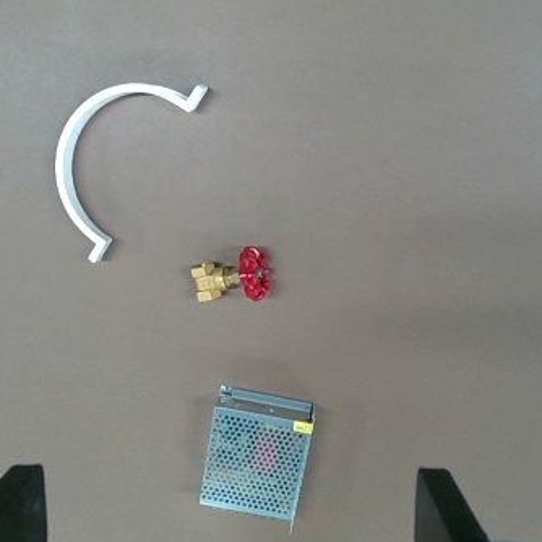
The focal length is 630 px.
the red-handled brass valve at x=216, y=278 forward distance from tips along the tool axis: 17 inches
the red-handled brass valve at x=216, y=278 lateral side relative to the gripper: Left
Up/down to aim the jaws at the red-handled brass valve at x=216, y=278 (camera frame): Up
